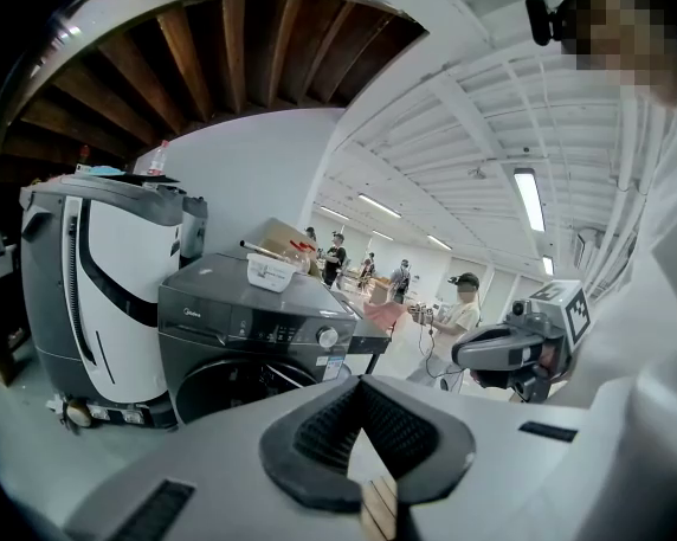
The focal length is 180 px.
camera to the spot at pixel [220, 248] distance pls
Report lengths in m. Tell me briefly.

1.56 m from the camera.

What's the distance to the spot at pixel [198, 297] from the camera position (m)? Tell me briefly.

It's about 0.39 m away.

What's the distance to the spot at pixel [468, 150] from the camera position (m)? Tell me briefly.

1.50 m.

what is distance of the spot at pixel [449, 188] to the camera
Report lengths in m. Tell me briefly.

It's 2.46 m away.

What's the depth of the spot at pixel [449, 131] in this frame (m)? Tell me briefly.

Its depth is about 1.40 m.

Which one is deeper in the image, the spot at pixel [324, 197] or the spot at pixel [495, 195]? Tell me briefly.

The spot at pixel [324, 197] is the farther one.

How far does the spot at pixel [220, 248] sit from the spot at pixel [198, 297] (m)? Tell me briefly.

Just about 1.43 m.

